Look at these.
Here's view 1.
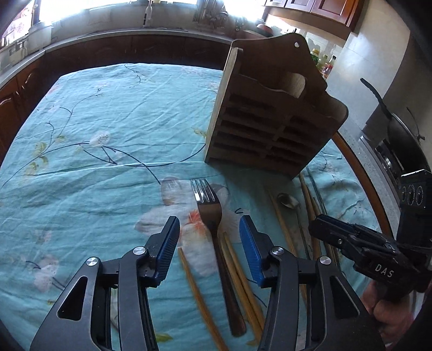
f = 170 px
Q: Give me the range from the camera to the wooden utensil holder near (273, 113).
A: about 15.0 cm
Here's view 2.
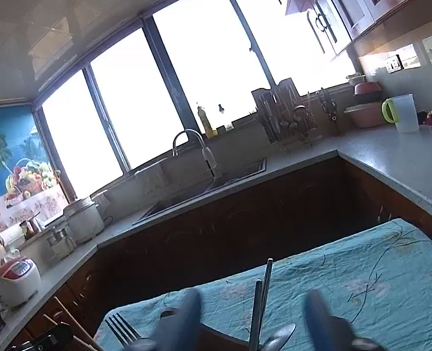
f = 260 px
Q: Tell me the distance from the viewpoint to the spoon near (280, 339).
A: about 14.2 cm
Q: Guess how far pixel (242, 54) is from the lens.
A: about 180.1 cm
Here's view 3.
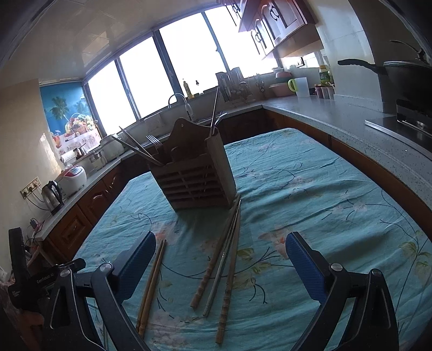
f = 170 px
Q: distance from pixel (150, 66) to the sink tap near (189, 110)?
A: about 95.3 cm
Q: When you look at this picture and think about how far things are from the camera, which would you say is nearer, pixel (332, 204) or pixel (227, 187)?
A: pixel (332, 204)
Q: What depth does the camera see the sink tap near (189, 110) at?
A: about 162.3 cm
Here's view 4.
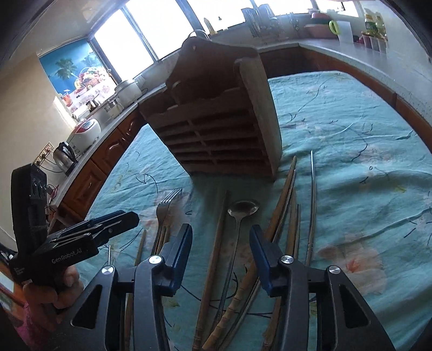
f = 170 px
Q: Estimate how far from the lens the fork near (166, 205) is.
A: about 24.2 cm
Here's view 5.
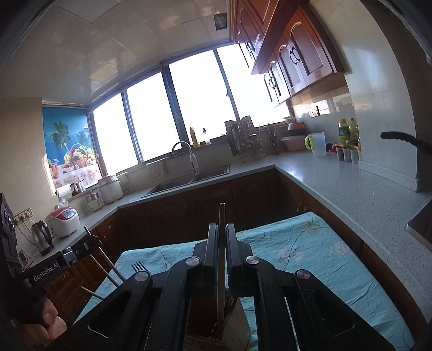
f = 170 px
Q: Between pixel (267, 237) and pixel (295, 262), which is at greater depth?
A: pixel (267, 237)
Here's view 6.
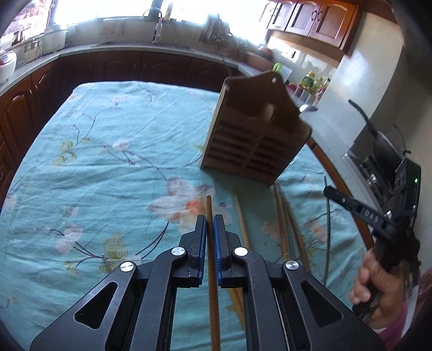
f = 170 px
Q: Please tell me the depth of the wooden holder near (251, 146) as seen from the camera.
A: about 24.3 cm
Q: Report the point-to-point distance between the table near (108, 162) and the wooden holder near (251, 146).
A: about 22.6 cm
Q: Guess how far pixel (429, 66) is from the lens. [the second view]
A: about 82.2 cm
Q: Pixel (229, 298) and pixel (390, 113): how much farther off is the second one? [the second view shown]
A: about 44.6 cm
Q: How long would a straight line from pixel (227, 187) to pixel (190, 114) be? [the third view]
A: about 155.6 cm
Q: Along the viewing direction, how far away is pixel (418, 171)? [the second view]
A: about 51.4 cm
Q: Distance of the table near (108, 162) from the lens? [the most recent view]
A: about 23.2 cm
